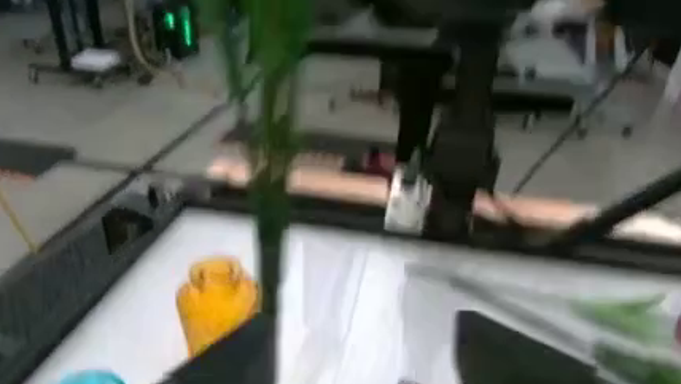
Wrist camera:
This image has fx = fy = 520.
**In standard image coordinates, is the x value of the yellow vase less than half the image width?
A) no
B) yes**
B

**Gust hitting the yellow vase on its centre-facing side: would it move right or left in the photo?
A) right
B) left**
B

